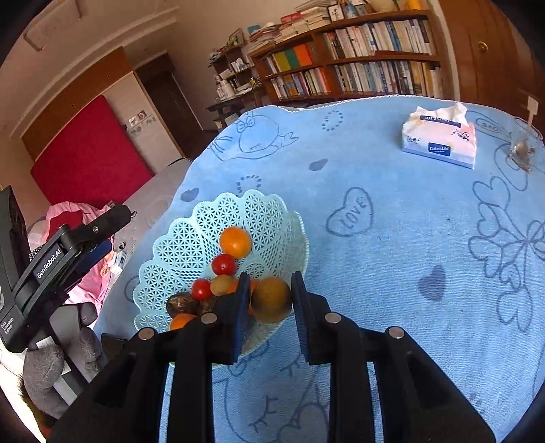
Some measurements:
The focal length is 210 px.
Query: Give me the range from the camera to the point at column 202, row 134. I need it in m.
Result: Approx. 4.642 m
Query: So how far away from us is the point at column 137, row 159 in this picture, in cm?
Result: Approx. 268.9 cm
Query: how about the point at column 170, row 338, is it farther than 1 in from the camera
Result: Yes
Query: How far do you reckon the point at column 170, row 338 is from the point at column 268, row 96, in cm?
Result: Approx. 218.6 cm
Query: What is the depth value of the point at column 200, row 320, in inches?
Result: Approx. 3.0 in
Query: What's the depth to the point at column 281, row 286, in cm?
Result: Approx. 11.4 cm
